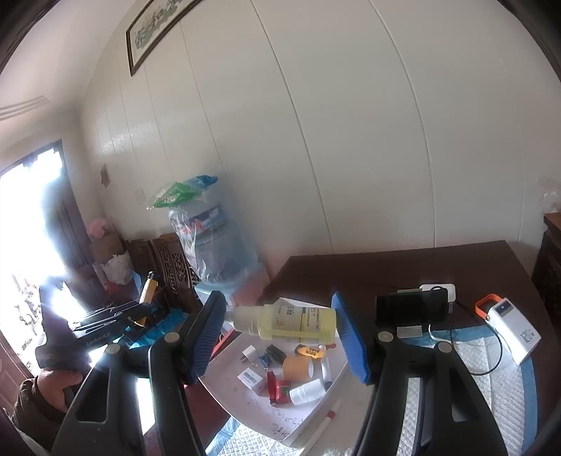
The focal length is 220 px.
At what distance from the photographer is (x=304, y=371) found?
0.298 metres

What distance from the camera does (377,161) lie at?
1.756ft

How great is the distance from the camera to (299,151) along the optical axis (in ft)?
2.069

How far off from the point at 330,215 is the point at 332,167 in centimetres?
15.5

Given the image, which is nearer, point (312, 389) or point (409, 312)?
point (312, 389)

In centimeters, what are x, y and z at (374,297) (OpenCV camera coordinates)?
(22.0, 14.1, 45.2)

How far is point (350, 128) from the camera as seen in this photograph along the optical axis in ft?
1.735

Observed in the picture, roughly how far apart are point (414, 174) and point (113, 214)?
7.424 ft

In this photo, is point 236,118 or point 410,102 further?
point 236,118

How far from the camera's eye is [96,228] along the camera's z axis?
156.1 centimetres

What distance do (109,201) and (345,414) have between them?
7.348 ft

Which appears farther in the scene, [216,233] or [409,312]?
[216,233]

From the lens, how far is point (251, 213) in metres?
0.823

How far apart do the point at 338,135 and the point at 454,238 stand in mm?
477

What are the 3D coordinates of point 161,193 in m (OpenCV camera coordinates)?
(-0.396, -0.144, 0.638)

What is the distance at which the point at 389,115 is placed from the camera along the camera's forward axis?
0.460 metres

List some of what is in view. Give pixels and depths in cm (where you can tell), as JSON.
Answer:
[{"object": "dark wood table", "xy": [368, 270], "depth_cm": 55.3}, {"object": "white power bank", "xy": [514, 328]}, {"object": "white tray", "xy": [305, 414]}, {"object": "orange cup", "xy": [297, 367], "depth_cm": 30.5}, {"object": "pale yellow bottle", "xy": [284, 323], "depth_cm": 10.7}, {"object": "black phone", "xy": [410, 309], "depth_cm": 33.0}]

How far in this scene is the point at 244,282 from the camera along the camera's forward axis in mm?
757
